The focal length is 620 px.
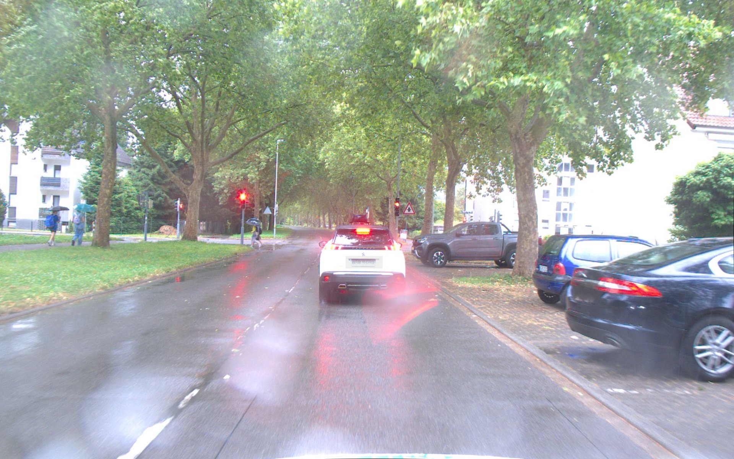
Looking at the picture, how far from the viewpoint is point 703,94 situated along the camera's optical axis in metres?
18.2

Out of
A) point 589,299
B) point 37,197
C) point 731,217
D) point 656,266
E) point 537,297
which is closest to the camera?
point 656,266

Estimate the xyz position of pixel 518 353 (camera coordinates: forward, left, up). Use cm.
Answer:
(772, -182, -152)

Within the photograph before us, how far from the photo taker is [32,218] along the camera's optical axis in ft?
194

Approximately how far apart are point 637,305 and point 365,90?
52.4 ft

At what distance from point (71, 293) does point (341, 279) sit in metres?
5.32

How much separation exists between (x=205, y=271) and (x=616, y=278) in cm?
1507

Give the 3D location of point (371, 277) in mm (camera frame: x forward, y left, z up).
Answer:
(11916, 41, -943)

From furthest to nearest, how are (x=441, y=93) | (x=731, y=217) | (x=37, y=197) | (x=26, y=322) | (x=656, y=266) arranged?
(x=37, y=197), (x=731, y=217), (x=441, y=93), (x=26, y=322), (x=656, y=266)

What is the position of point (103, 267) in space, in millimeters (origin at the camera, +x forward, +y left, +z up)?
(16730, 7303, -1091)

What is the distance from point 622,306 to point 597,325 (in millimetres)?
340

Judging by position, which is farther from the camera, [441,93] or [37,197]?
[37,197]

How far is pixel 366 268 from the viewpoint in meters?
11.9

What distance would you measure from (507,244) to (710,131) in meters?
15.0

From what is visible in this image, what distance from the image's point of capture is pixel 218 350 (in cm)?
753

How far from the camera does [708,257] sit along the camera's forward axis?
646 centimetres

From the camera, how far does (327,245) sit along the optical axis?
12.3m

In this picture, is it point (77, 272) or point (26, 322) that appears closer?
point (26, 322)

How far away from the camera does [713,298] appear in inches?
253

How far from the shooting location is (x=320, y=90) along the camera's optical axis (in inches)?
878

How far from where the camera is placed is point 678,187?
79.3ft

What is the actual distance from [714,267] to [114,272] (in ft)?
45.0

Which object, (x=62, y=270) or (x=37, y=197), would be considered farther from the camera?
(x=37, y=197)
